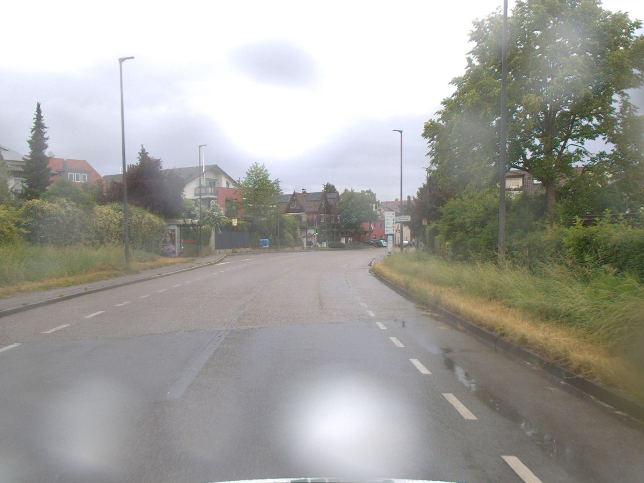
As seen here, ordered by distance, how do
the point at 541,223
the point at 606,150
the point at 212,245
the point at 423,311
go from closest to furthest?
the point at 423,311, the point at 541,223, the point at 606,150, the point at 212,245

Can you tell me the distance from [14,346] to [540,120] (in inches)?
871

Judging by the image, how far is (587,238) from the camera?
18.1m

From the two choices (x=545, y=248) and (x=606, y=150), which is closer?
(x=545, y=248)

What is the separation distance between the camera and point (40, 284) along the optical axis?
18.4 m

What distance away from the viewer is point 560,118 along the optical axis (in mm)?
29078

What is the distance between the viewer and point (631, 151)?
87.0 ft

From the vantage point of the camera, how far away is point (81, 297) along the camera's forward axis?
15.8m

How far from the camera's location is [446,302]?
46.3 ft

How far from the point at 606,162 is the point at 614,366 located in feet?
72.9

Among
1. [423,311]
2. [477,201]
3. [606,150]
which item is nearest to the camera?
[423,311]

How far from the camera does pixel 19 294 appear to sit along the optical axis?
15.9m

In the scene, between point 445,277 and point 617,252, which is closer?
point 617,252

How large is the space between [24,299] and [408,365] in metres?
10.3

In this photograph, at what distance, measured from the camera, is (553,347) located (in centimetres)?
808

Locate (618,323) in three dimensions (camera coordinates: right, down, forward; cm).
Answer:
(339, 90, 753)

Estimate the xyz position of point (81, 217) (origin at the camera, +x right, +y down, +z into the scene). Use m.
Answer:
(-11.10, -1.07, 29.69)

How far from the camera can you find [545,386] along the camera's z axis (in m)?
7.04

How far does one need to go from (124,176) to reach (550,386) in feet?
139

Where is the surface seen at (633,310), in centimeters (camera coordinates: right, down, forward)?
(341, 72, 720)

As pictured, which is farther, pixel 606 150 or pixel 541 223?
pixel 606 150

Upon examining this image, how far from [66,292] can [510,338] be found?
11.3m

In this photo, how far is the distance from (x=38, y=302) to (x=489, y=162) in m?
17.5
